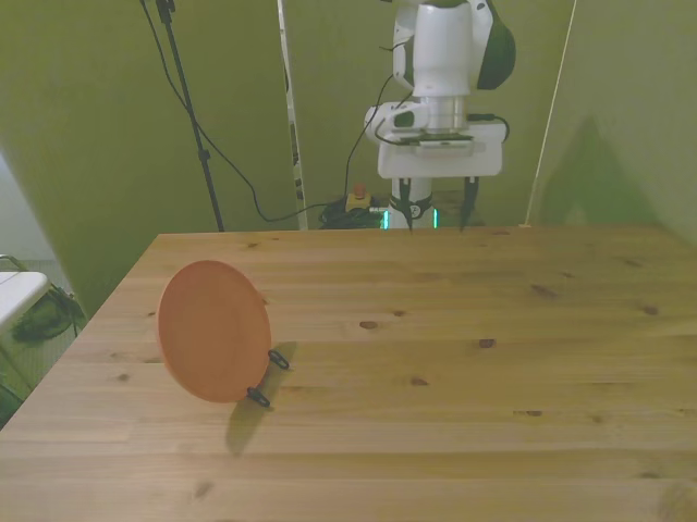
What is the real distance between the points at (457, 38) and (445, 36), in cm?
1.7
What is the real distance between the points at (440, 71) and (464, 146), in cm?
12.5
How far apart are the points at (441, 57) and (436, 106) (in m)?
0.066
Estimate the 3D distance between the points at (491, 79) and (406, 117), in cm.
17.0
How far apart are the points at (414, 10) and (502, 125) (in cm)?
33.9
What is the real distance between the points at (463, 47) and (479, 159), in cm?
17.0
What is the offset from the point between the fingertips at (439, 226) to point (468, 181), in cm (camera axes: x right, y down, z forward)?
3.9, -7.3, -5.0
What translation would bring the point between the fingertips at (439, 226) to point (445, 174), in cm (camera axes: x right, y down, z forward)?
-0.2, -8.2, -5.9
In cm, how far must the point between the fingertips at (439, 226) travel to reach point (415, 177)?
10.7
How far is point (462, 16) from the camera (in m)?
0.586
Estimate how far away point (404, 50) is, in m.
0.688
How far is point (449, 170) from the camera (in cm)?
69.4
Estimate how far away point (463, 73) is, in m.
0.615
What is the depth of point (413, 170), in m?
0.699
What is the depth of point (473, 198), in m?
0.719
